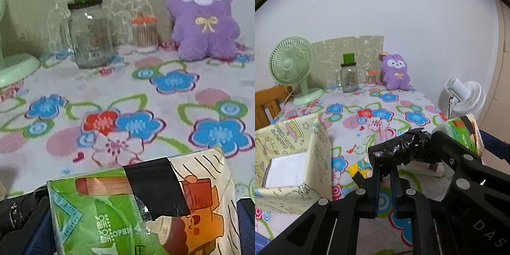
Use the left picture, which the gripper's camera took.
distance the purple plush toy near column 205, row 17 to point column 243, row 48: 12.4cm.
point column 30, row 59 camera range: 66.9cm.
range to the purple plush toy near column 205, row 17: 54.2cm.
closer to viewer point column 97, row 127 vs point column 199, row 194: Point column 199, row 194.
nearer the camera, point column 192, row 204 or point column 82, row 88: Point column 192, row 204.
